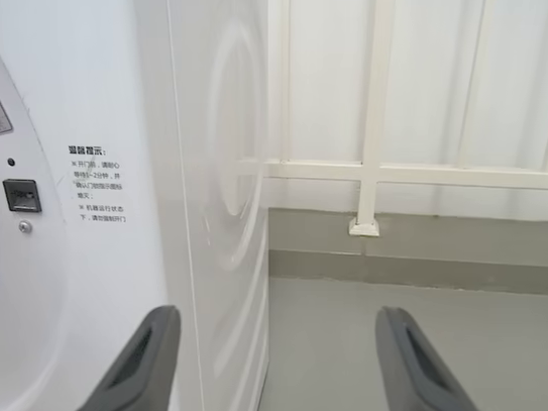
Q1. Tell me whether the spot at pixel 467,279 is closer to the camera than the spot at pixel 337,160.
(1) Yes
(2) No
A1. 1

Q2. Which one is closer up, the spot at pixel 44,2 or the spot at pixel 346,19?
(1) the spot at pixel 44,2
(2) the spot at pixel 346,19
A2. 1

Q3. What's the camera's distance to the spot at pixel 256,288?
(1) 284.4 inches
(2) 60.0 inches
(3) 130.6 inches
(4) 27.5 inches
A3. 4

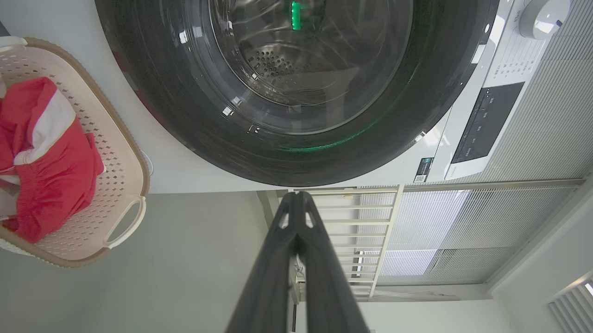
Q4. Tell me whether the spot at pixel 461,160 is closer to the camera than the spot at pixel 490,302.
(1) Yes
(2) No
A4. 1

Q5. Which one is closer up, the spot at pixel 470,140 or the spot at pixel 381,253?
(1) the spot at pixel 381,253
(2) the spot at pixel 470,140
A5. 2

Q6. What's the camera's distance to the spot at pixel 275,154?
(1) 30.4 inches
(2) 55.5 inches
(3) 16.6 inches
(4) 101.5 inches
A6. 3

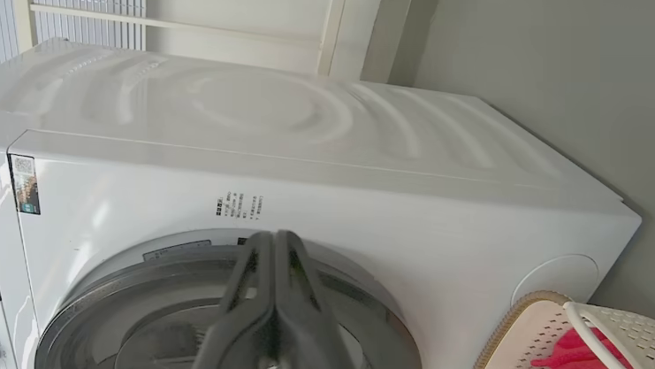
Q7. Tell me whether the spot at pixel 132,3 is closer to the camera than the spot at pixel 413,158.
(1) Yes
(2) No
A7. 2

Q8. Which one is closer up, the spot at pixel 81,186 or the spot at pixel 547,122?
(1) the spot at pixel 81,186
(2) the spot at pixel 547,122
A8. 1

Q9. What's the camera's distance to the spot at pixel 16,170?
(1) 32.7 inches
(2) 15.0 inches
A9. 2

